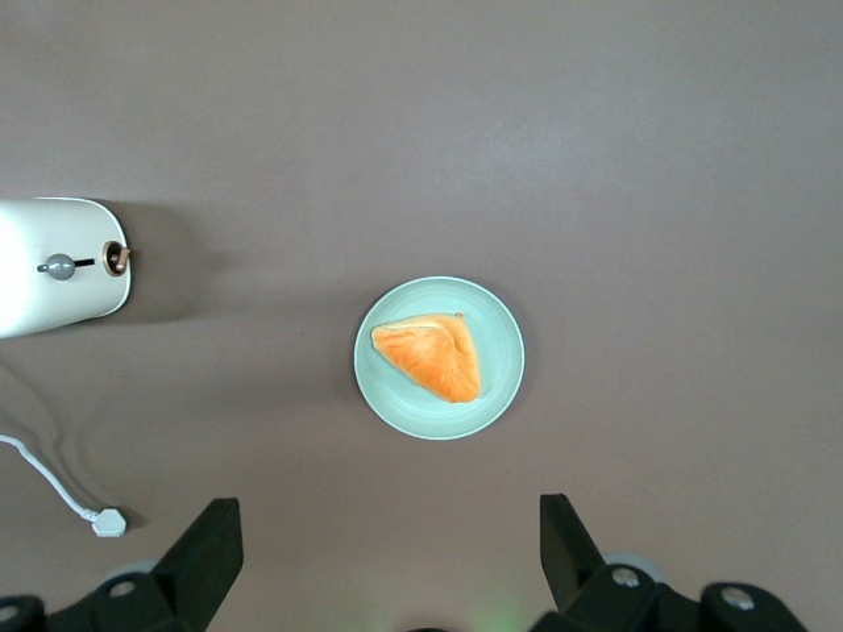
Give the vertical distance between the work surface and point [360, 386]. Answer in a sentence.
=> Measured up from the work surface, point [360, 386] is at 2.7 cm.
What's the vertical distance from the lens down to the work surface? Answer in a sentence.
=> The lens's height over the work surface is 59.8 cm.
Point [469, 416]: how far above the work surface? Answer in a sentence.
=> Measured up from the work surface, point [469, 416] is at 1.6 cm.
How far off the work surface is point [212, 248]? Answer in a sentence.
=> Measured up from the work surface, point [212, 248] is at 0.0 cm.
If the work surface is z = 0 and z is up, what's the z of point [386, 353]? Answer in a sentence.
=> Point [386, 353] is 3.4 cm above the work surface.
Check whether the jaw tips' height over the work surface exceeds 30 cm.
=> yes
